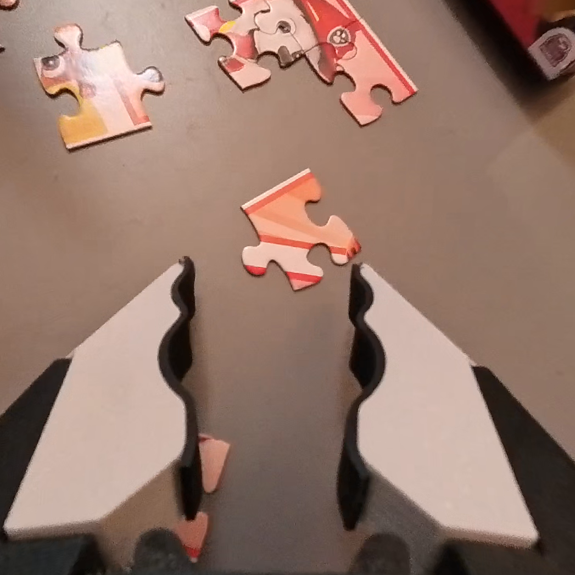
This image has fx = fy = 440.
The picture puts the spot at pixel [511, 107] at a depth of 206 mm.
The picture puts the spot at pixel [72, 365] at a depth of 88 mm.
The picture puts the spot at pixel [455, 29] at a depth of 210 mm.
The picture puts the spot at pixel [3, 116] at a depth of 162 mm.
